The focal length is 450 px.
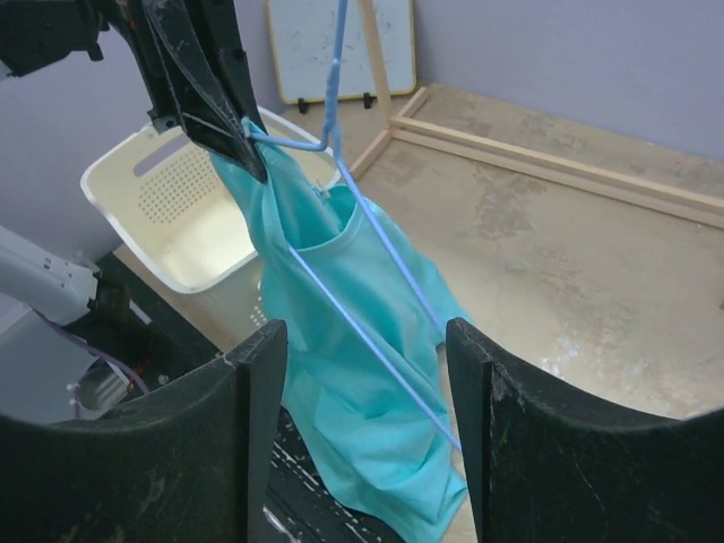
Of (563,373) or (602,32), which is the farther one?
(602,32)

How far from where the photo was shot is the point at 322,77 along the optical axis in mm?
943

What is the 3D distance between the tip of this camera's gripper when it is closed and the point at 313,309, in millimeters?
240

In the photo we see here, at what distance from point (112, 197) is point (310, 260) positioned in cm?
50.2

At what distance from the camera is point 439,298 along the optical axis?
0.581 metres

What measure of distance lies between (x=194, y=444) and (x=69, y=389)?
738 millimetres

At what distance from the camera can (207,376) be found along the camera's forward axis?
9.3cm

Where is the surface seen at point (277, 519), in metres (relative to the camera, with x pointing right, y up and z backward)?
(-0.107, -0.281, -0.511)

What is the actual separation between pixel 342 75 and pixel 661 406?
819mm

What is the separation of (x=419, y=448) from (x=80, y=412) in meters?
0.496

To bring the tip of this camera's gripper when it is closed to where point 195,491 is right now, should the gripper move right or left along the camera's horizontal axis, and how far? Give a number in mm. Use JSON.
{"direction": "left", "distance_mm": 27}

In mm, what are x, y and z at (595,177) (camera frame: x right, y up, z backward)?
(349, 155, -681)

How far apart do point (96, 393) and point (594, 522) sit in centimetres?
74.7

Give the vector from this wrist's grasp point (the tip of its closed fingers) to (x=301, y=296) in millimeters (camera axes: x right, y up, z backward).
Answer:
(-56, 0, -221)

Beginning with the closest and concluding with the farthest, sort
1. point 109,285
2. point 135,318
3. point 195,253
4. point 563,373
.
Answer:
point 563,373, point 109,285, point 135,318, point 195,253

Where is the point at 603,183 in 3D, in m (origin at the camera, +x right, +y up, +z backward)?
(0.362, 0.145, -0.681)

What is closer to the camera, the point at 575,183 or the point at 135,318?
the point at 135,318

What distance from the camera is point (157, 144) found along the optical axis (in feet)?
2.358

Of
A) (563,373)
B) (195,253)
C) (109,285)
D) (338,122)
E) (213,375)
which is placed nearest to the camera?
(213,375)

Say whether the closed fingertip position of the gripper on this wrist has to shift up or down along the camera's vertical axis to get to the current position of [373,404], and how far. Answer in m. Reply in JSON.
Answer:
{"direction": "down", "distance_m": 0.132}

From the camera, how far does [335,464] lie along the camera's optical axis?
524mm

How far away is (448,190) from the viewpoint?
2.506 ft

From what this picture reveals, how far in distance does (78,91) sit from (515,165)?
28.83 inches

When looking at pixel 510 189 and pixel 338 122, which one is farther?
pixel 338 122

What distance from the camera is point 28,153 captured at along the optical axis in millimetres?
702

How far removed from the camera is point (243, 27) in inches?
34.95

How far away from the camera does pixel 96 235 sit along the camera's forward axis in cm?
84.5
